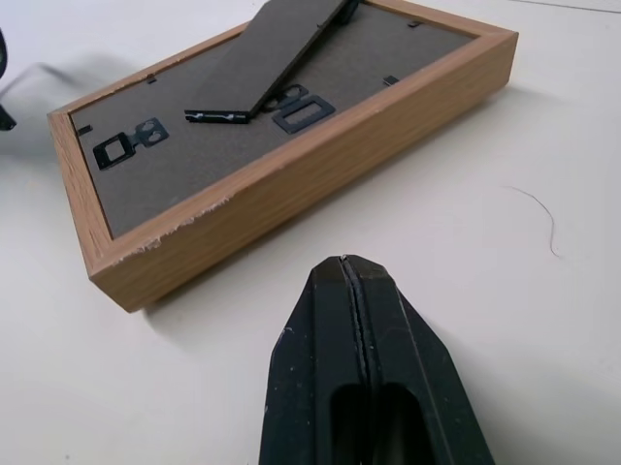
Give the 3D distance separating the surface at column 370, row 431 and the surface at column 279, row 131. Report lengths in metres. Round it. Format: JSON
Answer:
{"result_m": 0.10}
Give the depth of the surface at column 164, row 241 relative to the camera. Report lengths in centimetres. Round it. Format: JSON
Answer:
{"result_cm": 11}
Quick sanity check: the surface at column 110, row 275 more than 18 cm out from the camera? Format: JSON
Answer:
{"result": false}
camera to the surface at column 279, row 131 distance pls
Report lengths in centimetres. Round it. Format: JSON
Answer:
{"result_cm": 14}
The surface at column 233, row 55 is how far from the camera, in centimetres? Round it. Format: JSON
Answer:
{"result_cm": 18}
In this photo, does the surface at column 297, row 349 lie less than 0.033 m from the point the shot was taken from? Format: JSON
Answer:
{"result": false}
